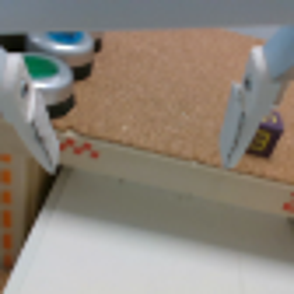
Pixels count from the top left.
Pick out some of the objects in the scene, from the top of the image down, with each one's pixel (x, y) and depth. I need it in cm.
silver round push button: [50, 75]; 33.4 cm
purple block: [271, 127]; 34.2 cm

